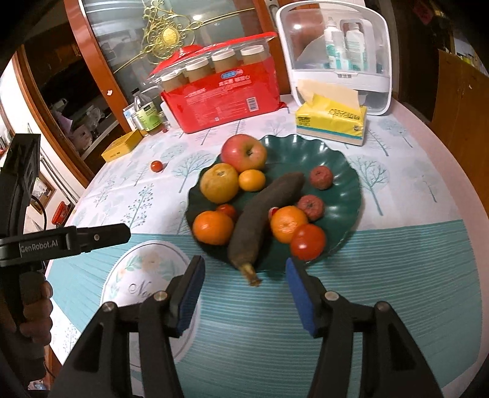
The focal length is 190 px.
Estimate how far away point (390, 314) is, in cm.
5.4
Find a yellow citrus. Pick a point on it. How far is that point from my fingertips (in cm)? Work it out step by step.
Where the fingertips would meet: at (246, 262), depth ≈ 12.9 cm
Yellow citrus: at (219, 183), depth ≈ 24.1 cm
Ahead = object depth - fingertip depth = 24.1 - 12.9 = 11.2 cm
Right of the fingertips ≈ -3.5 cm
Down from the fingertips ≈ -7.2 cm
Distance = √(ahead² + right² + down²) = √(11.2² + (-3.5)² + (-7.2)²) = 13.8 cm
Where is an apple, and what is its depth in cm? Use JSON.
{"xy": [244, 152], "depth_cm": 25.9}
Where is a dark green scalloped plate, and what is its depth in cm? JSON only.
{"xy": [342, 171], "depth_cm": 23.0}
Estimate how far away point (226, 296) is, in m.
0.194
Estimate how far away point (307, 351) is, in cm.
13.5
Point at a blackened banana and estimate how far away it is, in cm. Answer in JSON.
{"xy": [263, 214], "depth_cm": 20.7}
